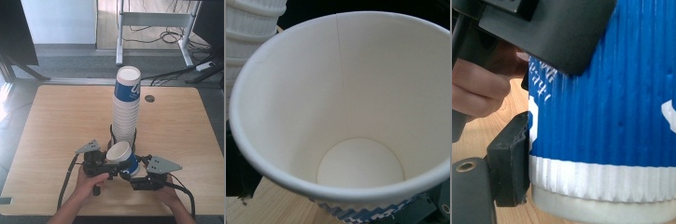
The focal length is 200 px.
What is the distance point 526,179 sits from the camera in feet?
0.263

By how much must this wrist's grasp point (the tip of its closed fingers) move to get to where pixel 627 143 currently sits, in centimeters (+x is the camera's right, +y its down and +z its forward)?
(-0.2, 0.1, -5.2)

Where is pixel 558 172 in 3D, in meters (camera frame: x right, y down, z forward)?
(-0.002, 0.019, 0.065)

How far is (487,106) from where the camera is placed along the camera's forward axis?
160 mm

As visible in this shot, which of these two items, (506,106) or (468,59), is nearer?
(468,59)

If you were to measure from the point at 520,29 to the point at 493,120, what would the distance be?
25.0cm

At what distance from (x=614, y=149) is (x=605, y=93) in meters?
0.017

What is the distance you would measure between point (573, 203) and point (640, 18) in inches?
2.53

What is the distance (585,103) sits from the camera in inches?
2.40

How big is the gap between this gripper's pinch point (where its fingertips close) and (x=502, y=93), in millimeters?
87

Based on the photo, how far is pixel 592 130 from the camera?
6.0cm

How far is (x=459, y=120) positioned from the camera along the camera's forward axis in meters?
0.166

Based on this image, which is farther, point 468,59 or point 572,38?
point 468,59

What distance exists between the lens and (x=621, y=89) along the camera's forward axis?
5.7 centimetres

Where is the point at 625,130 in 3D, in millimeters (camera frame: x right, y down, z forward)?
(18, 6, 58)

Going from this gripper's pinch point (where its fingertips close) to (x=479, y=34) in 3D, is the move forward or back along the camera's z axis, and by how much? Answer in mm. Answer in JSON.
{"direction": "forward", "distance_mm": 35}

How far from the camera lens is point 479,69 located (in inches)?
5.80

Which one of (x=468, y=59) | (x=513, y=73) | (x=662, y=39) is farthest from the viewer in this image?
(x=513, y=73)

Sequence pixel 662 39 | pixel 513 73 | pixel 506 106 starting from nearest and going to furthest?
pixel 662 39 < pixel 513 73 < pixel 506 106

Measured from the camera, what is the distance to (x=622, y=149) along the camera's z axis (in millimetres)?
59

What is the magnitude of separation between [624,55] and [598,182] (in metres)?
0.041

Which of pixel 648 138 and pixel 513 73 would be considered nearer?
pixel 648 138

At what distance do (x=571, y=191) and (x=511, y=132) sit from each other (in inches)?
1.31

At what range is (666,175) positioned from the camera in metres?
0.061

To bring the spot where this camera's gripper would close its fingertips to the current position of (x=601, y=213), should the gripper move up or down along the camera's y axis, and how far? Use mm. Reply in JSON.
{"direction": "down", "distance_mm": 22}

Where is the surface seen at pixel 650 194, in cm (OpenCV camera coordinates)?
(2.7, 2.5, 6.0)
